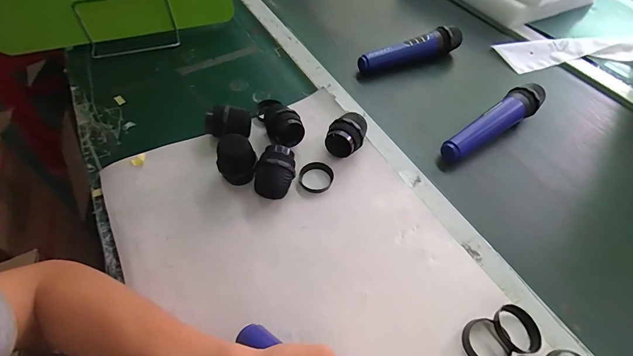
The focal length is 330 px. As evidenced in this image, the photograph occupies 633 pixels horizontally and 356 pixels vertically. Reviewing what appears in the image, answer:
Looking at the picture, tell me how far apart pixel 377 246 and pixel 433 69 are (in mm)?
394

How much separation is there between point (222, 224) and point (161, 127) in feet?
0.72

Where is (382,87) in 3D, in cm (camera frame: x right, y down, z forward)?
(11.7, -16.0, 59.0)

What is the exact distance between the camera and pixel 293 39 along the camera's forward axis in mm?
632

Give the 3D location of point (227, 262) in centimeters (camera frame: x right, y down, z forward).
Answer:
(-10.0, 9.5, 37.6)

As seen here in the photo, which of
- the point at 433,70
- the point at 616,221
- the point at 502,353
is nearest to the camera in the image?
the point at 502,353

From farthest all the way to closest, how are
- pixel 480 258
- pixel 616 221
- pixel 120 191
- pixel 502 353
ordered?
pixel 616 221
pixel 120 191
pixel 480 258
pixel 502 353

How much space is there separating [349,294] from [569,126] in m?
0.46

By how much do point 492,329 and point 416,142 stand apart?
11.59 inches

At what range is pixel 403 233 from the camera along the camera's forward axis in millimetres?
391

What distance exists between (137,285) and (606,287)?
24.11 inches

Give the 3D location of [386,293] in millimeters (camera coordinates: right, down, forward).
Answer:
(73, 121, 350)

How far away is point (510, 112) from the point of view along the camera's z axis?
1.598 ft

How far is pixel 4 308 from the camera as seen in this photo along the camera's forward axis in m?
0.27

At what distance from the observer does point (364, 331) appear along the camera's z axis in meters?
0.33

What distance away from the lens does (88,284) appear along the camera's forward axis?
302 mm

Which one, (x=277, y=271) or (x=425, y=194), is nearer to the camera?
(x=277, y=271)

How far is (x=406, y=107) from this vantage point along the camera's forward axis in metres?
0.59

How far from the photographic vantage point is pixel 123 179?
0.43 meters

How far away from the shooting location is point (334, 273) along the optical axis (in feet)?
1.19

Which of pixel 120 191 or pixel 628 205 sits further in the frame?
pixel 628 205

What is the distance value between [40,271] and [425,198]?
42.1cm

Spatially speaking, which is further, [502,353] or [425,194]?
[425,194]
